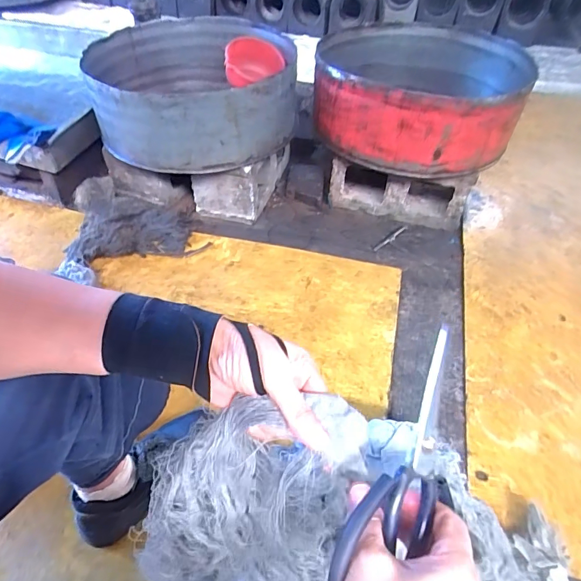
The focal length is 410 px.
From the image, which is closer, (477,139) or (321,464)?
(321,464)

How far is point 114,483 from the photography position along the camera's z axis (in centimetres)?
59.8

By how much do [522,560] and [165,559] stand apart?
53.3 cm

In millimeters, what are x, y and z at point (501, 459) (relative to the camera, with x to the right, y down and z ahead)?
(381, 306, 749)

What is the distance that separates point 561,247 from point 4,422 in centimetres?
127.4

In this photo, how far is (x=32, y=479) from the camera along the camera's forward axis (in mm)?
378

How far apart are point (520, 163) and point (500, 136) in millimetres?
462

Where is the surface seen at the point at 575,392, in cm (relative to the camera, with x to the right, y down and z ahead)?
(58.2, 20.8, 84.7)

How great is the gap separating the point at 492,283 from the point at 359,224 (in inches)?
15.14

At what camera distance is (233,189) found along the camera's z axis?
1.134m

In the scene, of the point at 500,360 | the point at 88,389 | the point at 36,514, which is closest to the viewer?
the point at 88,389

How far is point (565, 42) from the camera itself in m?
2.234

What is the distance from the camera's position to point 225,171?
1084 millimetres

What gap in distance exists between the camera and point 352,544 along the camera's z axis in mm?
241

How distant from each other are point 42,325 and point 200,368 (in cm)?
11.4

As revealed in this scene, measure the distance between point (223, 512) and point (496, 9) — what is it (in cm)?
281.3

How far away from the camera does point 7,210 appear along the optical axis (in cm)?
121.0

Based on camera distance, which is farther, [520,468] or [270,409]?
[520,468]

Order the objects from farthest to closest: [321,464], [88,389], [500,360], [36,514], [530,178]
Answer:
[530,178], [500,360], [36,514], [88,389], [321,464]

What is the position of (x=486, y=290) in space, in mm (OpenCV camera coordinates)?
(482, 0, 1021)

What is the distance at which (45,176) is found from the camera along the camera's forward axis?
1.261 m

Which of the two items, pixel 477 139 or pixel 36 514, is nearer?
pixel 36 514

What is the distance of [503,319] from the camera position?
971mm
